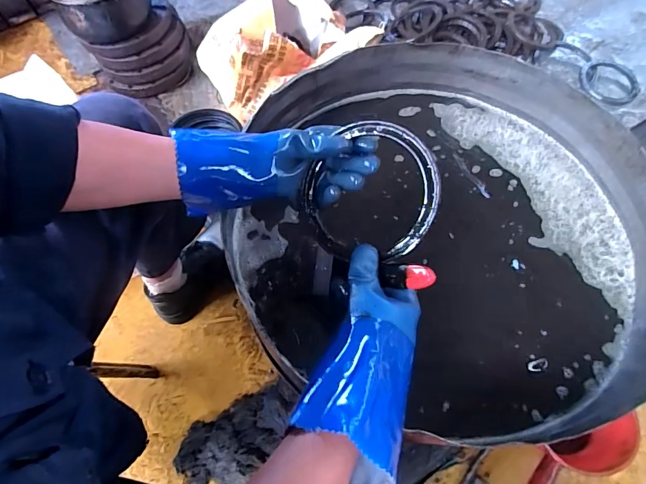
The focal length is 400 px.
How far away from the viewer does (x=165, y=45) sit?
0.928 m

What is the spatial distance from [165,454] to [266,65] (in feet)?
2.550

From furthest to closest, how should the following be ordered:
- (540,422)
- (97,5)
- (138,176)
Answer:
(97,5) → (540,422) → (138,176)

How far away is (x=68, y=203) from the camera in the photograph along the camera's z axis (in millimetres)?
353

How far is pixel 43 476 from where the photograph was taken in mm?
198

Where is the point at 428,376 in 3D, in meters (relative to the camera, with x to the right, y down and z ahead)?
(0.127, 0.163, 0.485)

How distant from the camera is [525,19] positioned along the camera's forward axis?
1060 millimetres

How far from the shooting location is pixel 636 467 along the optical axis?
0.698 meters

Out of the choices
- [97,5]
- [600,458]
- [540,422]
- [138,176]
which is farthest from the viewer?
[97,5]

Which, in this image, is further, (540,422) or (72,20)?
(72,20)

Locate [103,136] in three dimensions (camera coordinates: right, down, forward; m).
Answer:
(-0.201, -0.096, 0.354)

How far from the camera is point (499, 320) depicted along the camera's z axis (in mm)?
513

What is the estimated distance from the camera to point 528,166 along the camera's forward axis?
1.998 feet

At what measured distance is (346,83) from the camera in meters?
0.629

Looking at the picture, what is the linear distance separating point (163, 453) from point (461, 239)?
61.6cm

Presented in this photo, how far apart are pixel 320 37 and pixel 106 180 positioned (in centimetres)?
75.5

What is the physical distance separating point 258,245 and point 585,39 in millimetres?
1092

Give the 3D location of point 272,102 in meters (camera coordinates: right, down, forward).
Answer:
(-0.071, -0.196, 0.553)

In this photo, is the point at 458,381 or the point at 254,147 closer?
the point at 254,147

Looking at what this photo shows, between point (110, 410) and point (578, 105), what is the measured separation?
705mm

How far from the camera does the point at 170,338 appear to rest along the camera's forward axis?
0.777 metres

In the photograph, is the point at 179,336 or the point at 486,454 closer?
the point at 486,454

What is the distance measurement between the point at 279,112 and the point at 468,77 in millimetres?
301
